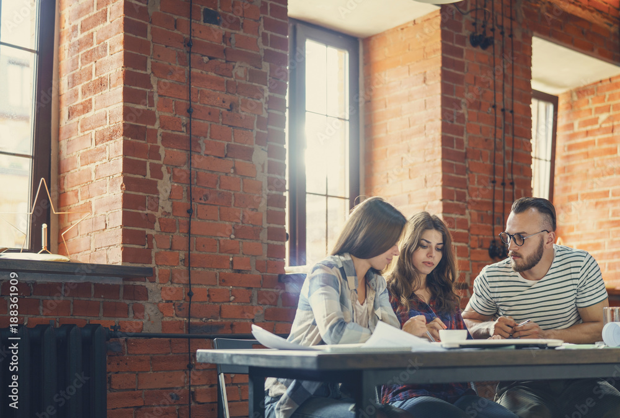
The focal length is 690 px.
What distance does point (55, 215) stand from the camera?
3053mm

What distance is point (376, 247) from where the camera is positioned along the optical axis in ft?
7.49

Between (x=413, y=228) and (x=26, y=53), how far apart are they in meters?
1.87

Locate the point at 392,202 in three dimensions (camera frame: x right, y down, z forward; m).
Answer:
(0.49, -0.04, 4.14)

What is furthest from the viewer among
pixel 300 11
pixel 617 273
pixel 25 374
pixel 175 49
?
pixel 617 273

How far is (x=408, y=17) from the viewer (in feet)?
13.4

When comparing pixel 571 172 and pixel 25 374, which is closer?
pixel 25 374

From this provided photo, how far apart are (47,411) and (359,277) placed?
1208 mm

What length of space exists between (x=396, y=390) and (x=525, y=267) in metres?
0.83

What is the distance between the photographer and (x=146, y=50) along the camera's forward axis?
9.46 feet

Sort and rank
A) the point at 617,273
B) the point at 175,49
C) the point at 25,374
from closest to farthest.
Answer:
the point at 25,374
the point at 175,49
the point at 617,273

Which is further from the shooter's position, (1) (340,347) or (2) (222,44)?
(2) (222,44)

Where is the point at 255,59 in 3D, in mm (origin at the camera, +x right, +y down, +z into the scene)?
(-252, -696, 3219)

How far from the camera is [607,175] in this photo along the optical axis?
5.04 m

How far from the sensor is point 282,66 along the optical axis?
10.9 feet

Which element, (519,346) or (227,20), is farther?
(227,20)

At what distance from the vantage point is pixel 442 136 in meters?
3.91

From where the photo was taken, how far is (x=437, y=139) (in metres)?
3.92

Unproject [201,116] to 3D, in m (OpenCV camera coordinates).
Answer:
(-0.47, -0.40, 3.01)

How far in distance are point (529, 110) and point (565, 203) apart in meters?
1.14

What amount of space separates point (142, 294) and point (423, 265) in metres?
1.13

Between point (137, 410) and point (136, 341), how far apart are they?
27 cm

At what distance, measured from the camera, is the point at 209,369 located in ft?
9.67
